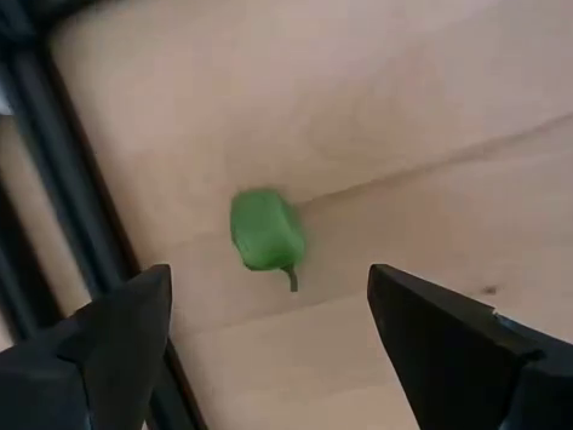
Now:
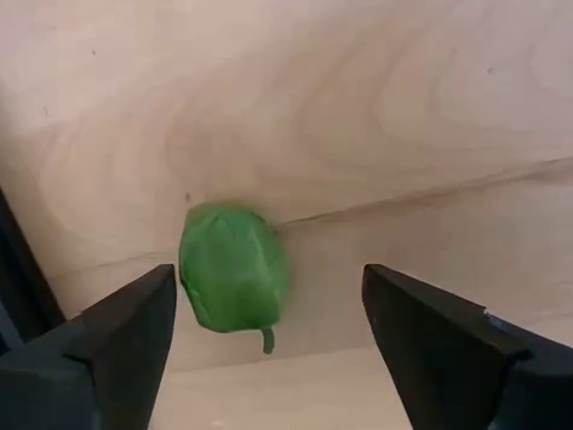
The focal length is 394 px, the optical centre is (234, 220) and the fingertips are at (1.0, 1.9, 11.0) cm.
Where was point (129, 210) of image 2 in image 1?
[196, 201]
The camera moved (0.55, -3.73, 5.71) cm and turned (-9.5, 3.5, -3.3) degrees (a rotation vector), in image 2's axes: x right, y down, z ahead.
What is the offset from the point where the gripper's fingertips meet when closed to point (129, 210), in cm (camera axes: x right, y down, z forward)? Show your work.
Match in image 1: (196, 201)
Lens distortion: small
Corrected for the turn = (196, 201) rotated by (9.5, -3.5, 3.3) degrees = (173, 131)
Disparity in y = 131 − 210 = -79 px
Pixels from centre = 131 − 220 = -89 px
Depth = (focal length × move down − pixels from centre × move ahead) ÷ disparity = (394 × (-3.73) − (-89) × 5.71) ÷ (-79) = (-1469.62 − (-508.19)) ÷ (-79) = -961.43 ÷ (-79) = 12.2 cm
Right of the camera = (x − centre x) × depth ÷ focal length = (129 − 234) × 12.2 ÷ 394 = -3.3 cm
Down from the camera = (y − centre y) × depth ÷ focal length = (210 − 220) × 12.2 ÷ 394 = -0.3 cm
From the fingertips = (right, down, depth) − fingertips = (-3.3, -0.3, 12.2) − (1.0, 1.9, 11.0) = (-4.3, -2.2, 1.2) cm
If I closed now, would that point be between the fingertips? no
